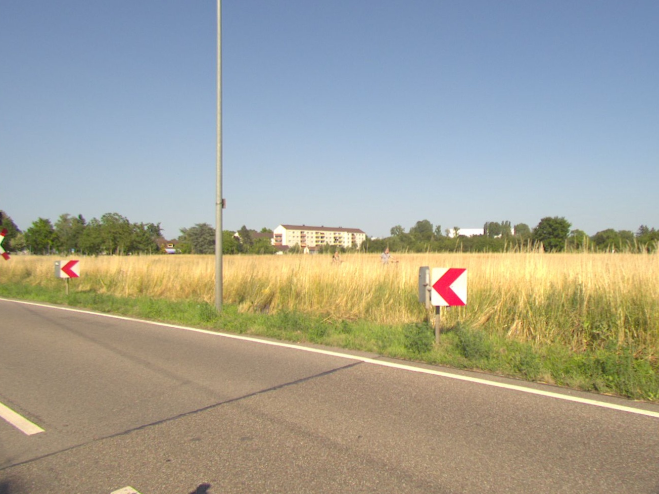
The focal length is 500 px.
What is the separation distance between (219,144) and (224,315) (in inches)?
135

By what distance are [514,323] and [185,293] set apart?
358 inches

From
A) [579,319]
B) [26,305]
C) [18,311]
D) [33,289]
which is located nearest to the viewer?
[579,319]

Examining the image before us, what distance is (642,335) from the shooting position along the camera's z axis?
6.01 meters

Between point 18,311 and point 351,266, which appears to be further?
point 18,311

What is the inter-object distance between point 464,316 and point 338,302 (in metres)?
3.08

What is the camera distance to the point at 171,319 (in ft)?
34.3

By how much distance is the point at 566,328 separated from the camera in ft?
22.2

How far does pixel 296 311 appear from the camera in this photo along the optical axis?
8847 millimetres

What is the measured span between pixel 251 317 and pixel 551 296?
18.9ft

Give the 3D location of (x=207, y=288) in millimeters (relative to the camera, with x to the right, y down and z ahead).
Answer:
(-3075, 1018, 13065)

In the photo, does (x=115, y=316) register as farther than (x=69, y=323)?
Yes

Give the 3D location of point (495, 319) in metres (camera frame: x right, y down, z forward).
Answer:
(2.49, 1.06, 7.42)

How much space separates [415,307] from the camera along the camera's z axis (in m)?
9.01

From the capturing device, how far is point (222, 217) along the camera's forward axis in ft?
35.1

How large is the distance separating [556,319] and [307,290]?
5706 millimetres

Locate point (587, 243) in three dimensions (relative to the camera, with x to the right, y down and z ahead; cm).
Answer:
(370, -5, 698)

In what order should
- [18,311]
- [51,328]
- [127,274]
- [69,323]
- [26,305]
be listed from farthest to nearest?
[127,274] > [26,305] > [18,311] > [69,323] > [51,328]

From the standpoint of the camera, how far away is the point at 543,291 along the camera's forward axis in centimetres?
794

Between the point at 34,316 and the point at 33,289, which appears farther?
the point at 33,289

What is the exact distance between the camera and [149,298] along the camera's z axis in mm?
14611

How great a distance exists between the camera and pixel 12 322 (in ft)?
36.1

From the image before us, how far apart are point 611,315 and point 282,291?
22.2 ft
